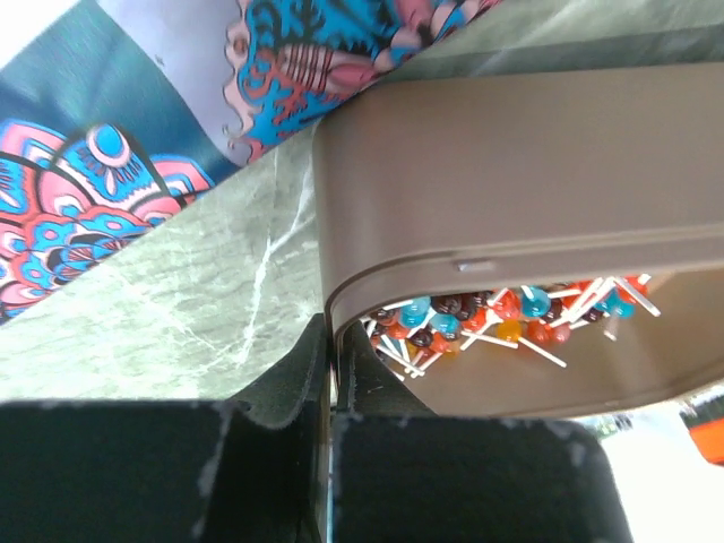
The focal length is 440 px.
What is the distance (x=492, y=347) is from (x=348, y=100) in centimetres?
17.2

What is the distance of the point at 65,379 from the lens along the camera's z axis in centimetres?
22.7

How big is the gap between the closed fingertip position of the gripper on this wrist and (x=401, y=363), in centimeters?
8.9

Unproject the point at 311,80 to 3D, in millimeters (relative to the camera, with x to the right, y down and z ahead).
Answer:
(-12, -47, 107)

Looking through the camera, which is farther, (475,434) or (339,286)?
(339,286)

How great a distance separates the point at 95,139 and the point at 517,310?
172mm

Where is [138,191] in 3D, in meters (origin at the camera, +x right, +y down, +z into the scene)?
(-0.061, -0.023, 0.121)

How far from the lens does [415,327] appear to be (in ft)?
0.662

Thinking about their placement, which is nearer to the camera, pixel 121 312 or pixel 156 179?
pixel 156 179

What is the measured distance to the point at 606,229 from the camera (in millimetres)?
100

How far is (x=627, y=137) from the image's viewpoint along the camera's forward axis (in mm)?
112

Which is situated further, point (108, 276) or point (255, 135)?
point (108, 276)

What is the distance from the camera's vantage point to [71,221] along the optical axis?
0.125 metres

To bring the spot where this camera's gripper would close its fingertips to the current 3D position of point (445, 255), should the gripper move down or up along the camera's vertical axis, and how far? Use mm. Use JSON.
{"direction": "up", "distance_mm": 22}

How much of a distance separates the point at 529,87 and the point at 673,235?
0.172 ft

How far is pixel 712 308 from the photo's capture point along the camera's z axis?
20.4 cm

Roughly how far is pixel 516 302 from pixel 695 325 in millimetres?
95

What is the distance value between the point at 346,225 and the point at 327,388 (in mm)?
40

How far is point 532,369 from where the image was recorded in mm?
244

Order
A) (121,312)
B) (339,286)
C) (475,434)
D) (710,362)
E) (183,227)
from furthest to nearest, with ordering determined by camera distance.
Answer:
1. (710,362)
2. (121,312)
3. (183,227)
4. (339,286)
5. (475,434)

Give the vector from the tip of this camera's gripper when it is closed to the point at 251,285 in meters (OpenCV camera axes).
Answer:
(-0.041, -0.013, 0.043)

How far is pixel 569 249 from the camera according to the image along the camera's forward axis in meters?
0.098

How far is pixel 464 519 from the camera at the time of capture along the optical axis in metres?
0.029

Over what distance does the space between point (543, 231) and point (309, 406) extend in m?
0.064

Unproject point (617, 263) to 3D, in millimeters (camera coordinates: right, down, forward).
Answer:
(57, -3, 98)

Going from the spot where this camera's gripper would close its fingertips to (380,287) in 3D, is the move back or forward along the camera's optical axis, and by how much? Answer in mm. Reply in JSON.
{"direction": "back", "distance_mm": 52}

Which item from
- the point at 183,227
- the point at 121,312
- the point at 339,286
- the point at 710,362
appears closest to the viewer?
the point at 339,286
